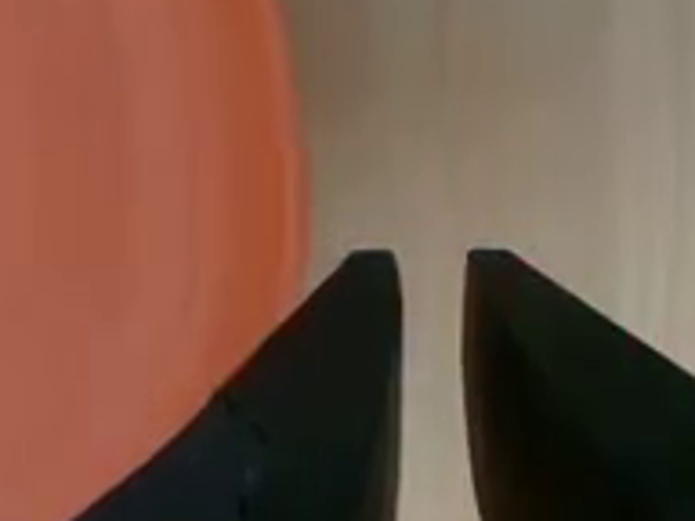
[INFO] camera distance point x=30, y=99 minus point x=200, y=493: 9.1cm
[INFO] depth at point x=179, y=479: 6.6cm
[INFO] distance from camera to point x=106, y=182: 15.9cm
[INFO] distance camera to point x=291, y=56: 15.7cm
[INFO] point x=81, y=428 depth from viewpoint: 17.0cm
